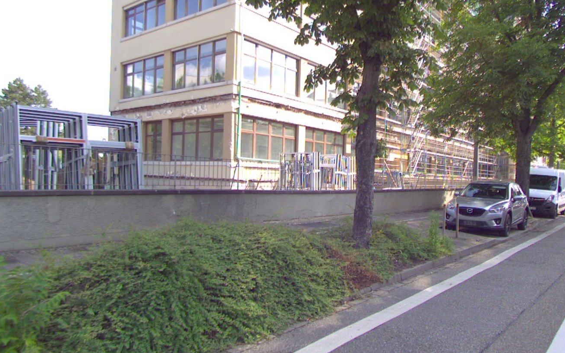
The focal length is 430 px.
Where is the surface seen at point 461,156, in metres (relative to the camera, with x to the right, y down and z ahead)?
(21.40, -2.37, 50.83)

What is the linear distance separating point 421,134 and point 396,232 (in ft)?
121

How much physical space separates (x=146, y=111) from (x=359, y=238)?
77.0 ft

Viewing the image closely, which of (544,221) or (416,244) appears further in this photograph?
(544,221)

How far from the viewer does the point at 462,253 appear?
929 centimetres

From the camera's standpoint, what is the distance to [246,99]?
23.9 meters

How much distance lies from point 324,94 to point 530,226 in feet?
56.0

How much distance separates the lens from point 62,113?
889 cm

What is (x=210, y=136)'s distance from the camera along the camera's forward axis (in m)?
29.9

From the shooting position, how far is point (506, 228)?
41.9 feet

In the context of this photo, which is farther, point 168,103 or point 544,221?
point 168,103

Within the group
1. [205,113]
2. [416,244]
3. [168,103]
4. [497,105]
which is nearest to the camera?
[416,244]

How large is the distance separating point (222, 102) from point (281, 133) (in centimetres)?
472

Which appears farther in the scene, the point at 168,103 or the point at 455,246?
the point at 168,103

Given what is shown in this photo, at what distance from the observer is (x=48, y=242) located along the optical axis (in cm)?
738

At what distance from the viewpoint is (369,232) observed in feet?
25.7

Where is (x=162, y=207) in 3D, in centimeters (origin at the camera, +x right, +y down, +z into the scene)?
(-256, 63, 922)

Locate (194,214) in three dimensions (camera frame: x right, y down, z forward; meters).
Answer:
(-2.01, 0.83, 9.87)

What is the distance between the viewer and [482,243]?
1059 centimetres

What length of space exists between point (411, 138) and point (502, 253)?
2650 cm

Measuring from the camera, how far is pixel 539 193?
806 inches

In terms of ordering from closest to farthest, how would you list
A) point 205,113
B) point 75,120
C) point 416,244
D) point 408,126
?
point 416,244, point 75,120, point 205,113, point 408,126

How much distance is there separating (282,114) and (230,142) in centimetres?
454
